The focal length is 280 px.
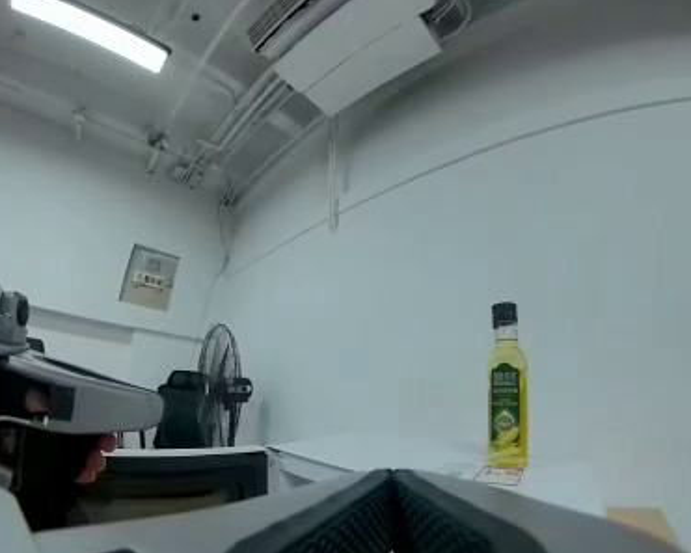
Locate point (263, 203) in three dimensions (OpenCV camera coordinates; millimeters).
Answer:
(-784, -697, 2718)

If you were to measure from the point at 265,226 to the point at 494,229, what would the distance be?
1.992 m

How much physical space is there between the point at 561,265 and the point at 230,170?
3079 mm

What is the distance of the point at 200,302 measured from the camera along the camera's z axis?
279.5 cm

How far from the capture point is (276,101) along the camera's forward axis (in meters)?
2.130

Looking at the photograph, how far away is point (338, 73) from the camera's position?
160.1cm

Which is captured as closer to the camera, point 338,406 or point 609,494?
point 609,494

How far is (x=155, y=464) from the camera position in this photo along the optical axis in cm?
26.7

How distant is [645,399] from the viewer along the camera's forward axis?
0.452 metres

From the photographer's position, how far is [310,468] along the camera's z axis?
1.027 feet

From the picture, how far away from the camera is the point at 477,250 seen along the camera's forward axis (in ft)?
3.318

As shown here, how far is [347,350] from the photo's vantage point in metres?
1.332

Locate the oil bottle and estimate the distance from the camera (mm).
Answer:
(503, 391), 273 mm

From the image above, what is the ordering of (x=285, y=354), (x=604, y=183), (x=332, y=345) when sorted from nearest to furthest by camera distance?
(x=604, y=183) → (x=332, y=345) → (x=285, y=354)

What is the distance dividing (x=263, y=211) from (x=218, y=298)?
989 mm

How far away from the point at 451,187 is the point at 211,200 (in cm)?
275.8

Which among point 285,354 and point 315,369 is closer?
point 315,369

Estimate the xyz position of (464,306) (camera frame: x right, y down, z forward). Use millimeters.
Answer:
(438, 103, 973)
